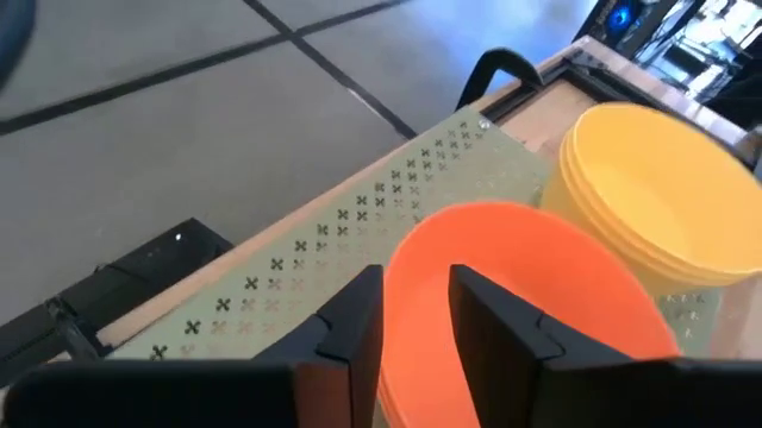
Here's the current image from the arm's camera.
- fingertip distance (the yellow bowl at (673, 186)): 23 cm
